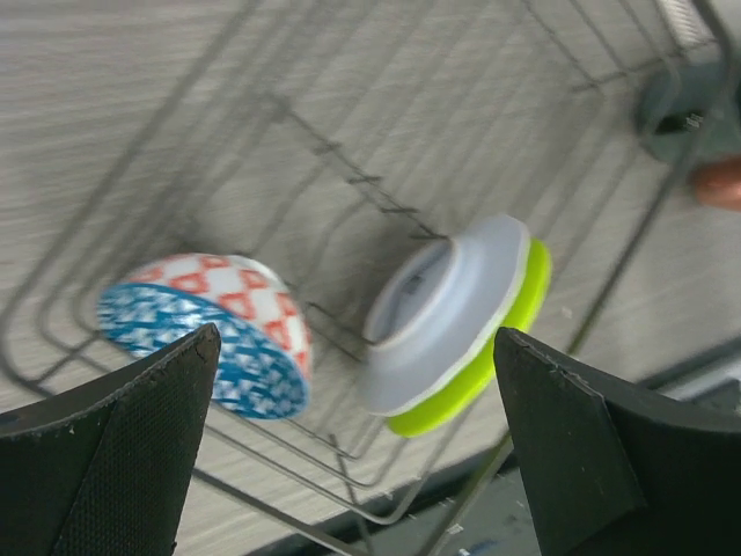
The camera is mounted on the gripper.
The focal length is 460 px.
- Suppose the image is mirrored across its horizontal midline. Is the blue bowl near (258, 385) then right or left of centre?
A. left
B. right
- A
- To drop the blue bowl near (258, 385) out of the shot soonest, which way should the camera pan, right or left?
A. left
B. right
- B
